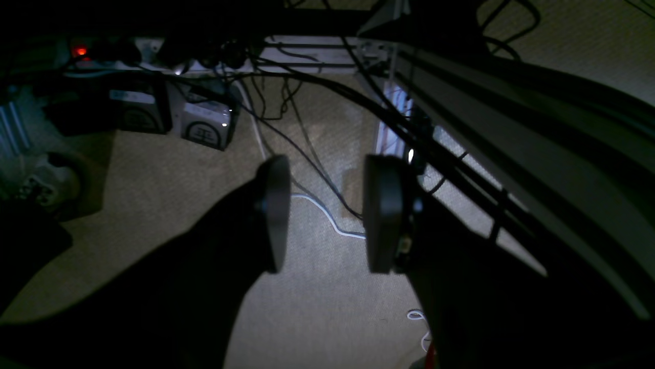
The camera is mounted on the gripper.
Tell me the distance from the camera to the surface at (112, 193).
25.5 inches.

which is deeper the surface at (381, 346) or the surface at (371, 148)
The surface at (381, 346).

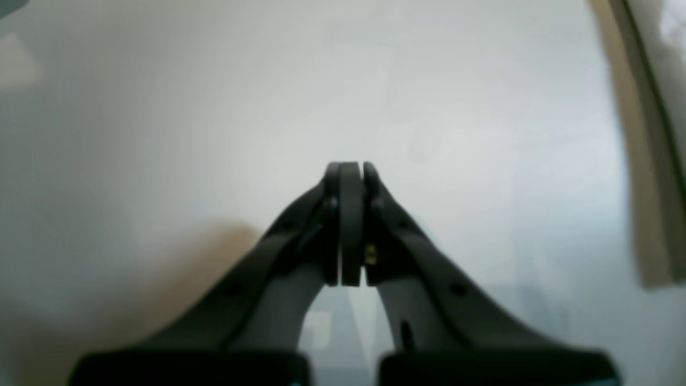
Tell me the distance from the camera to the surface at (139, 28).
8.9 inches.

which is deeper the surface at (125, 336) or the surface at (317, 226)
The surface at (125, 336).

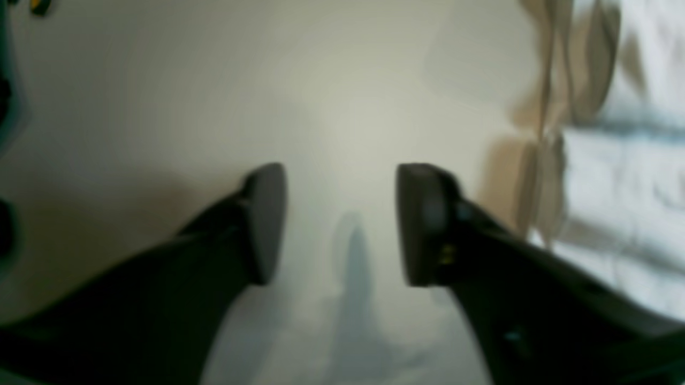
Tell me the distance from the camera to the surface at (173, 206).
9.0 inches.

which is deeper the surface at (619, 40) or the surface at (155, 56)
The surface at (155, 56).

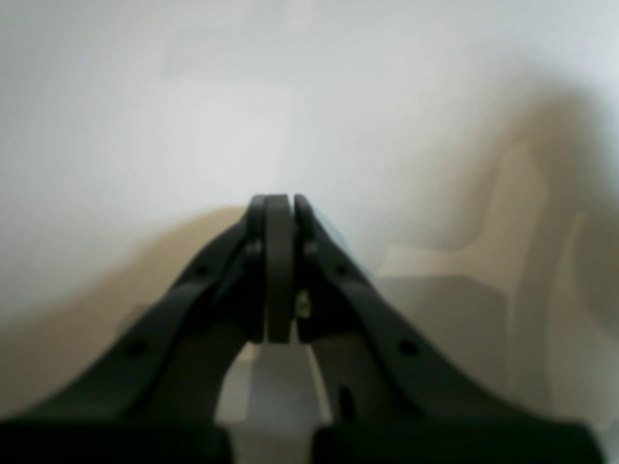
Tell me the distance from the camera to the surface at (48, 142).
5.4 inches.

